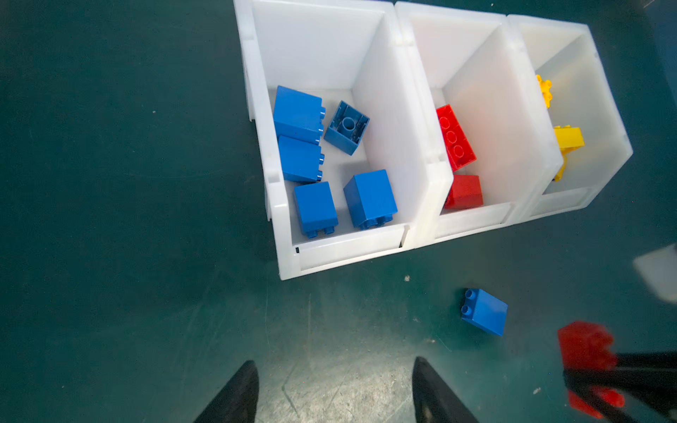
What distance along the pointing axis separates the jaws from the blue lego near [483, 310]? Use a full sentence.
The fingertips would draw even with the blue lego near [483, 310] after a forward move of 11.3 centimeters.
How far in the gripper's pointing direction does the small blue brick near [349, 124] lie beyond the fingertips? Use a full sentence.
Along the gripper's pointing direction, the small blue brick near [349, 124] lies ahead of the fingertips by 18.7 centimeters.
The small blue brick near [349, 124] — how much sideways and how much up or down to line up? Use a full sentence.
For a straight-on approach to the small blue brick near [349, 124], shift the end effector 1.7 centimeters to the right and 6.5 centimeters up.
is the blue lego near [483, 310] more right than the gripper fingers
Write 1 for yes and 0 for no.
1
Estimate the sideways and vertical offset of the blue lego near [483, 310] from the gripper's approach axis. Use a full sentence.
To line the gripper up with the blue lego near [483, 310] in its own frame, it should move 15.1 centimeters to the right and 9.2 centimeters down.
